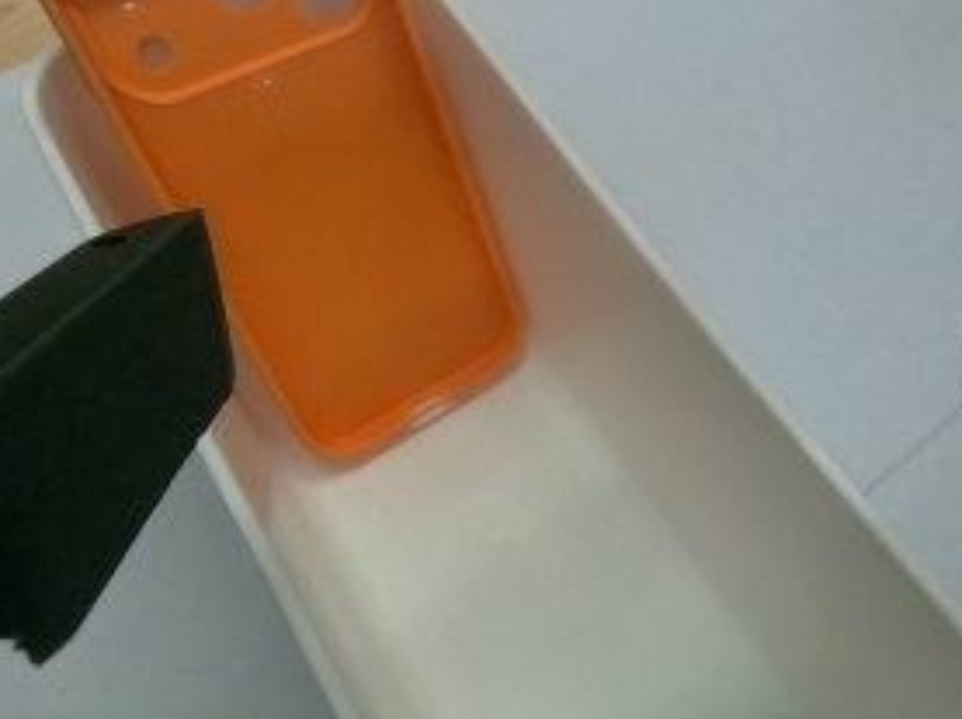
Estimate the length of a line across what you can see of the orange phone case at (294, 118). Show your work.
Real size ≈ 7.4 cm
Edge pixels: (159, 197), (418, 47)
Size in the image = √((418 - 159)² + (197 - 47)²) = 299 px
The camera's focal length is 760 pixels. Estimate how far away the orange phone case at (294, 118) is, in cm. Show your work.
Distance = focal length × real size / size in the image = 760 × 7.4 / 299 = 18.8 cm
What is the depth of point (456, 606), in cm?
20.7
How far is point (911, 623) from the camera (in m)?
0.141
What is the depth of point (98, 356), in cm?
6.8
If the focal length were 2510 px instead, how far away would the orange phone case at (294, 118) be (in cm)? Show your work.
Distance = focal length × real size / size in the image = 2510 × 7.4 / 299 = 62.1 cm
